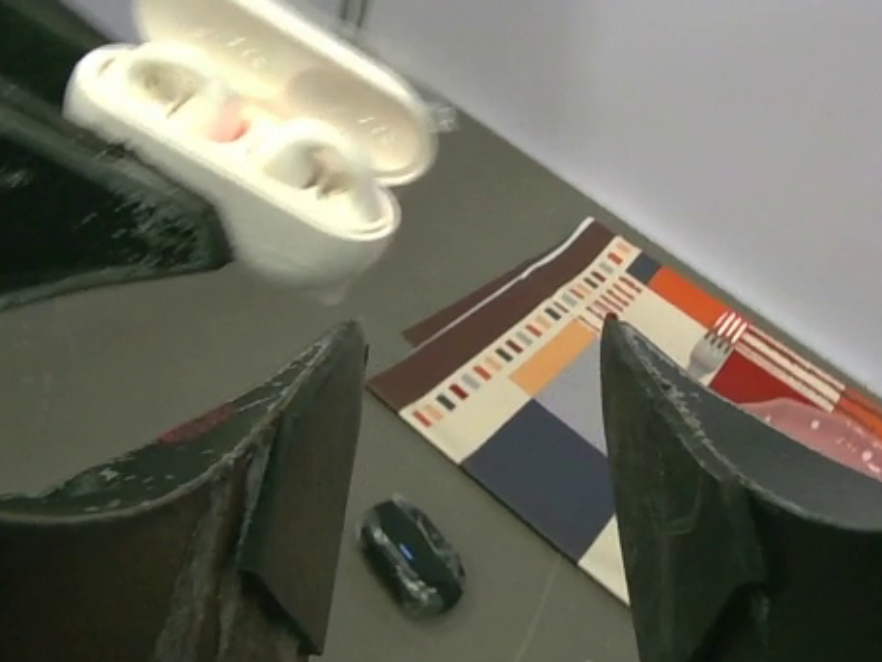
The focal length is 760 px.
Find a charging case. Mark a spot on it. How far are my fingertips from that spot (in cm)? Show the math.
Where the fingertips would meet: pixel (482, 337), depth ≈ 14.9 cm
Charging case: pixel (329, 130), depth ≈ 15.0 cm
Ahead = object depth − fingertip depth = 15.0 − 14.9 = 0.1 cm
Right of the fingertips ≈ -3.0 cm
Down from the fingertips ≈ -4.1 cm
Straight-line distance = √(ahead² + right² + down²) = √(0.1² + (-3.0)² + (-4.1)²) = 5.1 cm
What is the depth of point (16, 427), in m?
0.404
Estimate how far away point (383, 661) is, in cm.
36.8
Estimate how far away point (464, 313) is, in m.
0.588
